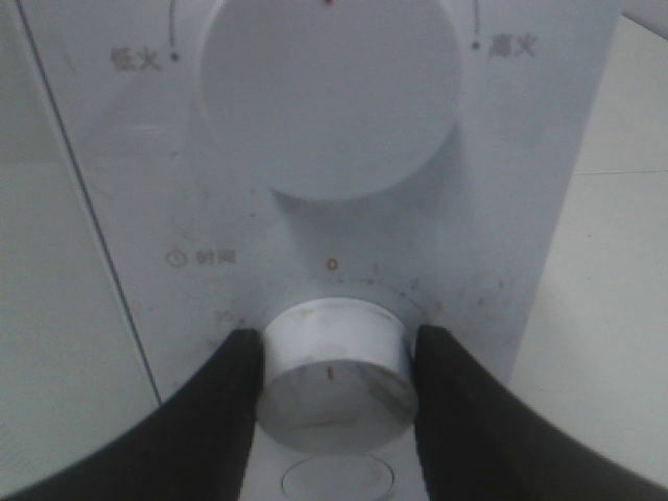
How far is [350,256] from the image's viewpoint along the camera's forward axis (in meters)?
0.110

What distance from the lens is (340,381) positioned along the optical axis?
108 millimetres

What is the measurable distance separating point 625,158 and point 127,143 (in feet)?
1.421

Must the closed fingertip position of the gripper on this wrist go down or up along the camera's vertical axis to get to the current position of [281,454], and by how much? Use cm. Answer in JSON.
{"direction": "down", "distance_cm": 3.4}

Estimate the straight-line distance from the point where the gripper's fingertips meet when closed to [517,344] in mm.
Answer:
47

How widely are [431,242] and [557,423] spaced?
17.2 cm

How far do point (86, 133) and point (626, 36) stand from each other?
76.1cm

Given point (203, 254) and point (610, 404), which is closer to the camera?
point (203, 254)

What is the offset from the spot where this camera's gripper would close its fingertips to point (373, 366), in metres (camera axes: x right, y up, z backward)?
(0.008, 0.004, 0.014)

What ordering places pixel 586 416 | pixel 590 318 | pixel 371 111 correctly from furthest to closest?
pixel 590 318 > pixel 586 416 > pixel 371 111

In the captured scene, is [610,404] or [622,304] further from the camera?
[622,304]

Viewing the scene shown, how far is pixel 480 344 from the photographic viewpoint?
0.130 m

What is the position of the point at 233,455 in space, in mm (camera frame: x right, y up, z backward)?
(-18, -40, -93)

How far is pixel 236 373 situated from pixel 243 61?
5.5cm

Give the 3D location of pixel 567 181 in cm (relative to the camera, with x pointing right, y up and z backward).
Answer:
(4.6, 1.0, -10.2)

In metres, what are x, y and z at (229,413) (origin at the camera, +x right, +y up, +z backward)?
(-0.018, -0.031, -0.089)

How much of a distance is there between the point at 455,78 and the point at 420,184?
3.1cm

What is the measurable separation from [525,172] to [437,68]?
39 millimetres

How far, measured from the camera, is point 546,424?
0.079m

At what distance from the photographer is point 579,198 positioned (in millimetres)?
382

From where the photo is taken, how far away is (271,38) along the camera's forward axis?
0.067m

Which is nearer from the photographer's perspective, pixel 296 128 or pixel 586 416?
pixel 296 128

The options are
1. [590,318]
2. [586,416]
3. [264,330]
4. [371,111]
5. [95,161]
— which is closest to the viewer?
[371,111]

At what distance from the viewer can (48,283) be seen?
0.112 m

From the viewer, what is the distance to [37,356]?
0.126 m

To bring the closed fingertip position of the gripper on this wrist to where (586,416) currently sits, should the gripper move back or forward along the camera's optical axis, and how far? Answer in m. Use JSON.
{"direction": "forward", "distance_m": 0.118}

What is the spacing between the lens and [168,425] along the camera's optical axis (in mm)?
77
